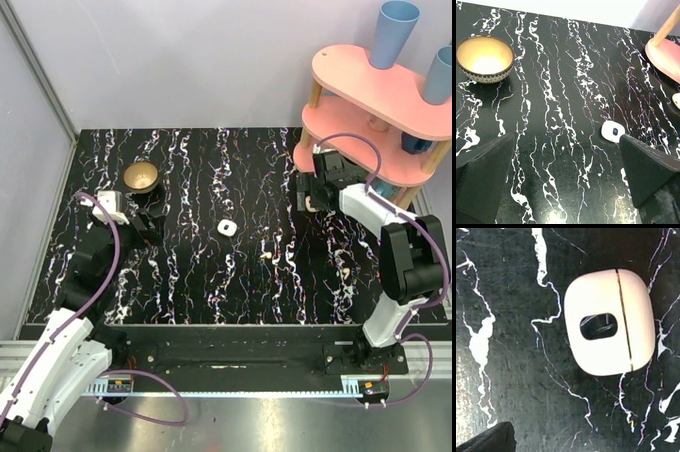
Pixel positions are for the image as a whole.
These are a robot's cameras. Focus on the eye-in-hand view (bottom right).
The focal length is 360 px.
Query: How far is the closed cream case near (608, 323) from where the picture was taken? Use a full sentence.
Result: The distance from the camera to the closed cream case near (608, 323) is 179 millimeters.
Query: How wide does the hand have to open to take the closed cream case near (608, 323)? Use a full sentence.
Result: The closed cream case near (608, 323) is roughly 44 millimeters across.
